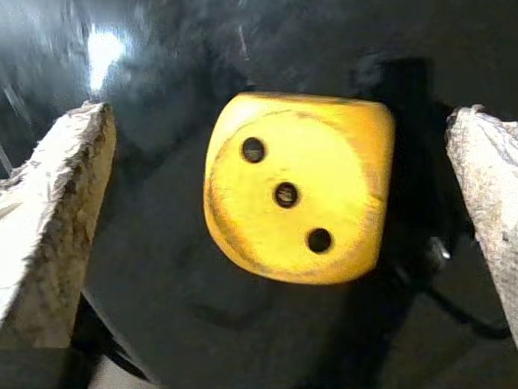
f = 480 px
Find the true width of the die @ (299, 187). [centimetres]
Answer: ~4.7 centimetres
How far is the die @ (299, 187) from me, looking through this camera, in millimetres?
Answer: ~121 millimetres
